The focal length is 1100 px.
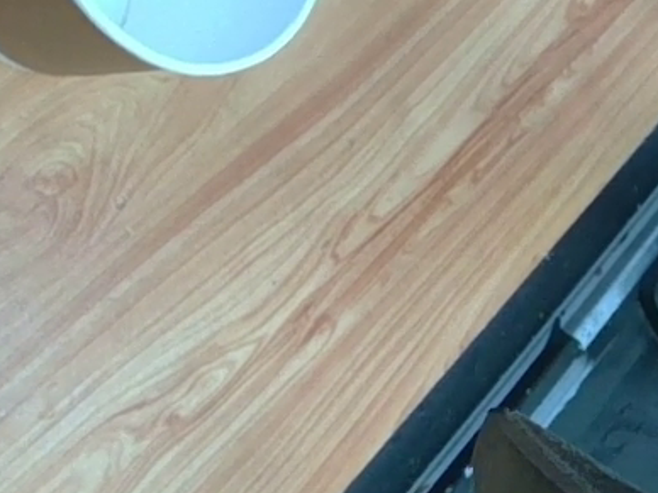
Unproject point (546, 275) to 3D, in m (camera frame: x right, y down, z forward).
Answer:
(0.097, 0.014, 0.512)

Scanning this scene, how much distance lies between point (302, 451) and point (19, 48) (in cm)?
18.5

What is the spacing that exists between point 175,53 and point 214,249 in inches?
4.17

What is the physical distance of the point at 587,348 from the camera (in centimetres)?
52.2

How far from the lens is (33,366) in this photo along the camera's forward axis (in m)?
0.343

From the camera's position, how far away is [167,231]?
1.238 feet

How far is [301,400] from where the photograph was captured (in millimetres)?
414

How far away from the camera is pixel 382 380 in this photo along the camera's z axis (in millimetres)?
440

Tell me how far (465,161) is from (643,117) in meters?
0.127

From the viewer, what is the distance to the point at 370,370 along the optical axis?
17.18 inches

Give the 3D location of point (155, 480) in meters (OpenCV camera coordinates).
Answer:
(-0.060, 0.081, 0.372)

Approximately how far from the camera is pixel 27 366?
34.2 centimetres

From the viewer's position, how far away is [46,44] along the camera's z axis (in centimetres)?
30.1

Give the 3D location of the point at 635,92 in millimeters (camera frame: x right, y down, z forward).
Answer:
(145, -73, 551)

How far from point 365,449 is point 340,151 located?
11.7cm

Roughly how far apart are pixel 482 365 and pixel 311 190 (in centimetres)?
12.0

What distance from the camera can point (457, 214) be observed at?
1.541 ft
